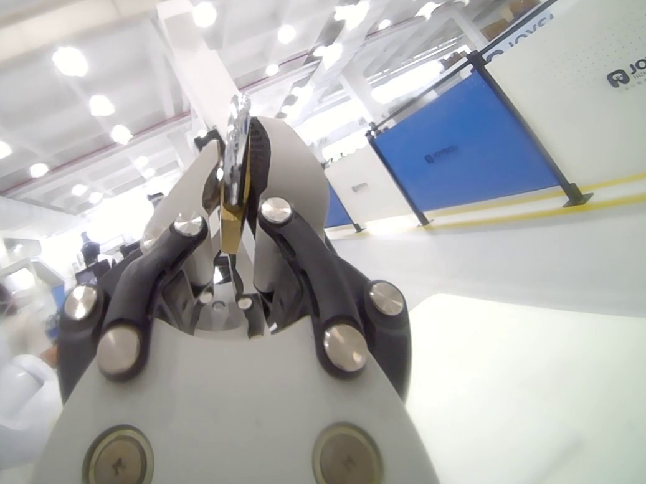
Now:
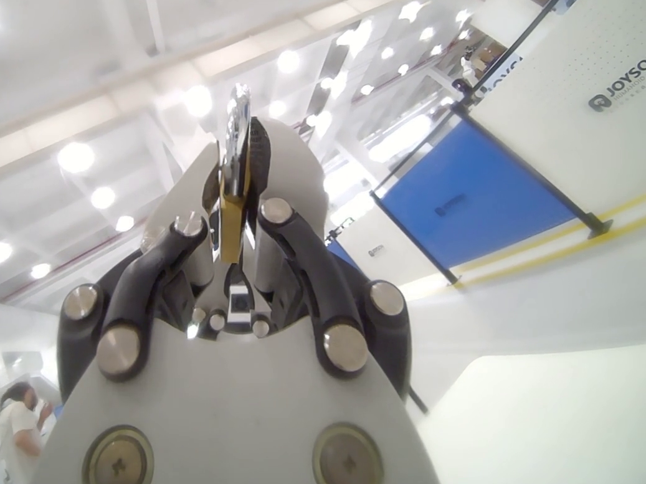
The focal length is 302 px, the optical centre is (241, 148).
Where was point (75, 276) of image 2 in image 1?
[73, 177]
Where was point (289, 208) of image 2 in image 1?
moved
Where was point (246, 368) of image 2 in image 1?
moved
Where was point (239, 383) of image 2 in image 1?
moved
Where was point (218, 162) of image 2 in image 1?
moved
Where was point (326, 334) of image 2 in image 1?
on the gripper
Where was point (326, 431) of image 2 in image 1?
on the gripper
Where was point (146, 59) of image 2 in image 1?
out of view
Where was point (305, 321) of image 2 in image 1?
on the gripper
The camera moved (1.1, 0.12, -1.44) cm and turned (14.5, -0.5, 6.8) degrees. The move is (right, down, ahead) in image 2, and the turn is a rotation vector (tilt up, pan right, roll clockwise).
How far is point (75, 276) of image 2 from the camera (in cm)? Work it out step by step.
Match in image 1: (73, 177)
Lens distortion: small
Corrected for the turn = (73, 177) rotated by (-14.5, 0.5, -6.8) degrees = (75, 279)
Disparity in y = 279 - 276 = 3 px, too small to triangulate
Depth ~ 564.1 cm
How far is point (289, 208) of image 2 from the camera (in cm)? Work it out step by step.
Match in image 1: it moved, so can't triangulate
Depth ~ 9.7 cm
